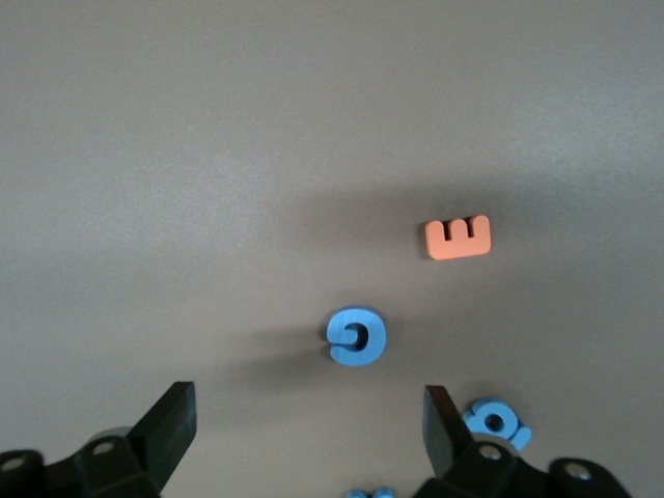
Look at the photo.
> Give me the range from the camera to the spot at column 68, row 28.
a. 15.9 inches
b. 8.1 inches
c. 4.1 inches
b. 8.1 inches
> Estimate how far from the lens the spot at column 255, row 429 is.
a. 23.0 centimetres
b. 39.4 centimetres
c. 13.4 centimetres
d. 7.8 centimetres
a. 23.0 centimetres
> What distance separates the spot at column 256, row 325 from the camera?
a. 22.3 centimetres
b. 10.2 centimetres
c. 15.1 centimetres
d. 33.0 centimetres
a. 22.3 centimetres
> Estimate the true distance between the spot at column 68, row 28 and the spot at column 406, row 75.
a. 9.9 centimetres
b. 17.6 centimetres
b. 17.6 centimetres
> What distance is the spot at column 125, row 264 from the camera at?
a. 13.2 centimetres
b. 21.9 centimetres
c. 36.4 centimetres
b. 21.9 centimetres
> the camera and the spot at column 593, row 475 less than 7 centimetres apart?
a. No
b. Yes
a. No
